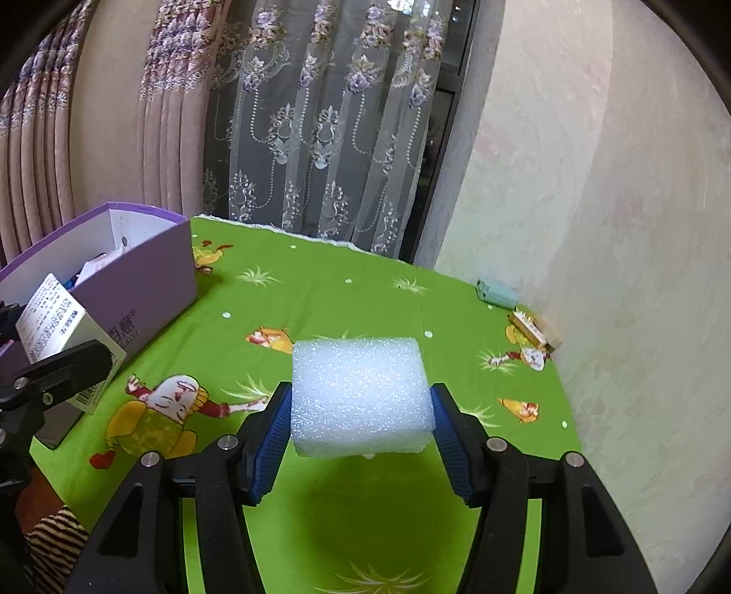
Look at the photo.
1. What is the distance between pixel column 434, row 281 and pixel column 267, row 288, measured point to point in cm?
Straight line: 29.3 centimetres.
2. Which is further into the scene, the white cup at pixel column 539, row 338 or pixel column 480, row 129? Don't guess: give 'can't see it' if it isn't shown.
can't see it
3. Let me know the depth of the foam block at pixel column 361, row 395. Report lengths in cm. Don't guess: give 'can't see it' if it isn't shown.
That's 11.0 centimetres.
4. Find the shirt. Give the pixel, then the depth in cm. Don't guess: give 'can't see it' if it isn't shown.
can't see it
